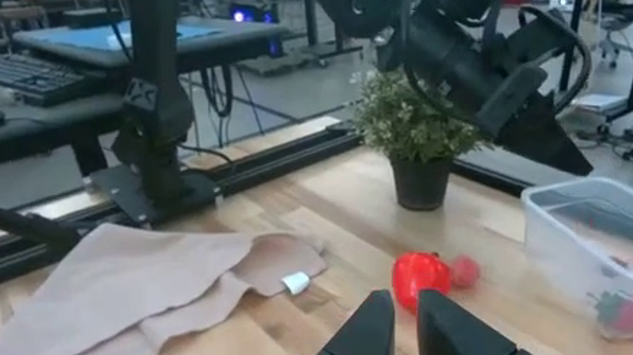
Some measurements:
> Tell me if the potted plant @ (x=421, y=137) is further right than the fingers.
Yes.
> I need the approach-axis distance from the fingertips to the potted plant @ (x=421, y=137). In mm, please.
~432 mm.
